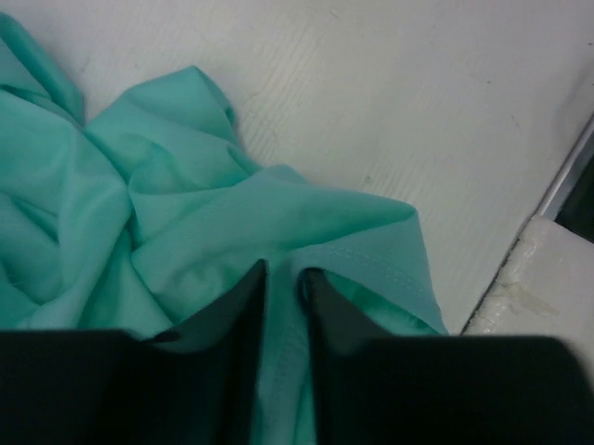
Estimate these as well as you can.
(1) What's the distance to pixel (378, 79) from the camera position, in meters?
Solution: 0.209 meters.
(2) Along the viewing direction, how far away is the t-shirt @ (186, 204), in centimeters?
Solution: 16.6 centimeters.
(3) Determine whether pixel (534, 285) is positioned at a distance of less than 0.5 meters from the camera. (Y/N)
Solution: Y.
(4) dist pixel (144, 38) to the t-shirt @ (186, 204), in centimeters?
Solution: 11.2 centimeters.
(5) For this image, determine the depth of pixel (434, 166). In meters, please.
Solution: 0.214 meters.
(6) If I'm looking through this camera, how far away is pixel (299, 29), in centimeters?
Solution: 20.6 centimeters.
